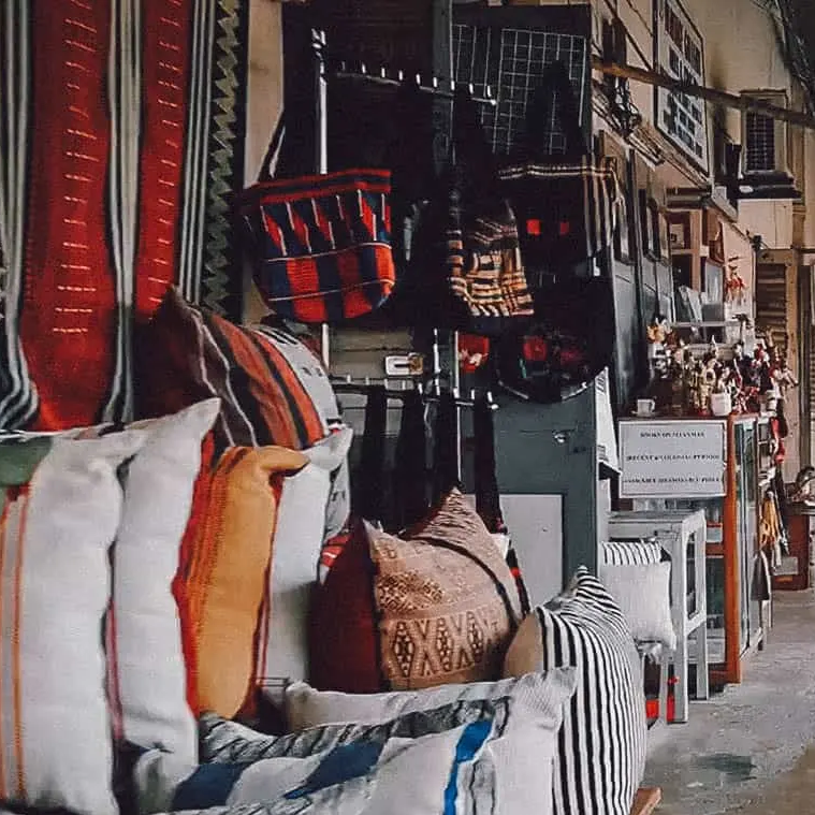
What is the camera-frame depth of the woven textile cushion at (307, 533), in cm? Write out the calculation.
Edges: (329, 428), (293, 682)
Physical size across the view: about 35.7 cm
Size in the image = sqrt((329 - 293)^2 + (682 - 428)^2) = 257 px
Focal length: about 1390 px
Depth = focal length * physical size / size in the image = 1390 * 35.7 / 257 = 193.1 cm
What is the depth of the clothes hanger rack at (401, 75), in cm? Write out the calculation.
Edges: (316, 71), (492, 89)
Physical size across the view: about 36.7 cm
Size in the image = sqrt((492 - 316)^2 + (89 - 71)^2) = 177 px
Depth = focal length * physical size / size in the image = 1390 * 36.7 / 177 = 288.2 cm
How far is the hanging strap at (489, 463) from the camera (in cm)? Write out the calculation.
Edges: (480, 395), (490, 532)
Physical size across the view: about 30.3 cm
Size in the image = sqrt((490 - 480)^2 + (532 - 395)^2) = 137 px
Depth = focal length * physical size / size in the image = 1390 * 30.3 / 137 = 307.4 cm
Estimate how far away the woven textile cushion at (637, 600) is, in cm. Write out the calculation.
Edges: (666, 561), (667, 649)
Physical size across the view: about 22.9 cm
Size in the image = sqrt((667 - 666)^2 + (649 - 561)^2) = 88 px
Depth = focal length * physical size / size in the image = 1390 * 22.9 / 88 = 361.7 cm
